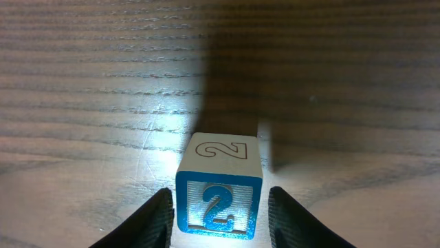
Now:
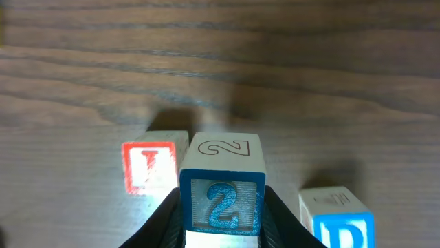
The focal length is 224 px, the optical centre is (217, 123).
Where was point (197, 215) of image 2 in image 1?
moved
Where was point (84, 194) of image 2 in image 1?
out of view
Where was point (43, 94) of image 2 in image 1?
out of view
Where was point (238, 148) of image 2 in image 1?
moved
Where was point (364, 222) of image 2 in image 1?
out of view
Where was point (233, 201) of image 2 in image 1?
moved
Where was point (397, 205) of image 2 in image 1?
out of view
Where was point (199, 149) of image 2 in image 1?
moved
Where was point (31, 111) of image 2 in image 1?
out of view
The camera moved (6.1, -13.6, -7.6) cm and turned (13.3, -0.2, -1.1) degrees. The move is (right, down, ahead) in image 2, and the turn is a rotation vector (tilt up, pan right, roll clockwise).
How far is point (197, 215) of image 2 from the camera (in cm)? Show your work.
In image 1: it moved, so can't triangulate
Depth ≈ 8.2 cm
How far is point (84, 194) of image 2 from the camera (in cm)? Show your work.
In image 1: out of view, so can't triangulate
Depth ≈ 16.1 cm
